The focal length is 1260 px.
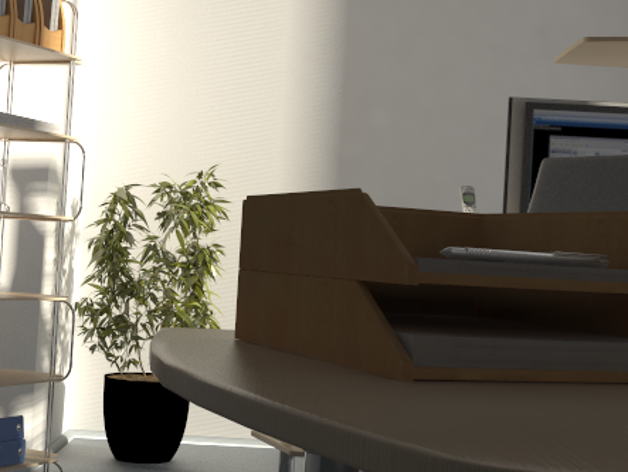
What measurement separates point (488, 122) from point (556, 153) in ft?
5.37

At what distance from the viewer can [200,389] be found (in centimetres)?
69

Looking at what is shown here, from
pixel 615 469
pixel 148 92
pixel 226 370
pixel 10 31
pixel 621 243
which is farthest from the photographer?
pixel 148 92

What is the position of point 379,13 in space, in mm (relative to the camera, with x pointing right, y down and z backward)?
(276, -943, -5301)

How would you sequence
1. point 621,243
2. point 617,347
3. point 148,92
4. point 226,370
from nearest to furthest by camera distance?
1. point 226,370
2. point 617,347
3. point 621,243
4. point 148,92

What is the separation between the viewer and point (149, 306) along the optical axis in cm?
489

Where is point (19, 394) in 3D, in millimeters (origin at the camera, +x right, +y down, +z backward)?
(-1020, 548, -4376)

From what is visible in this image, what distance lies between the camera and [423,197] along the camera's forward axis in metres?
5.29

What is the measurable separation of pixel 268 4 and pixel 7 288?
1.74m

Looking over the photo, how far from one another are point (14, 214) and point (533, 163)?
1.52 m

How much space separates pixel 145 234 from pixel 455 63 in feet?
4.90

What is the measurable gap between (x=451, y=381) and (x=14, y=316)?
3.76m

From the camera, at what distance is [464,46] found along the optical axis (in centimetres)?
531

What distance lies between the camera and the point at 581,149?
12.1 feet

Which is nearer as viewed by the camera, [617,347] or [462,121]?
[617,347]

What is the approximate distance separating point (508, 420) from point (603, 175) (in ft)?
6.78

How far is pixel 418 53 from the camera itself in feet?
17.4

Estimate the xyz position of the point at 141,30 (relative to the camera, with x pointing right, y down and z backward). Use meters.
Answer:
(-0.73, -0.86, -5.28)

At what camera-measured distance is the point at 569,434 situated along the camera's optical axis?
54cm

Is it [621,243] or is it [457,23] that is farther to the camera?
[457,23]

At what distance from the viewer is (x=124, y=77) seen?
5274 millimetres

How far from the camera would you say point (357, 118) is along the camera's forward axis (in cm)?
529

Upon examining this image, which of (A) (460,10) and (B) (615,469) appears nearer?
(B) (615,469)
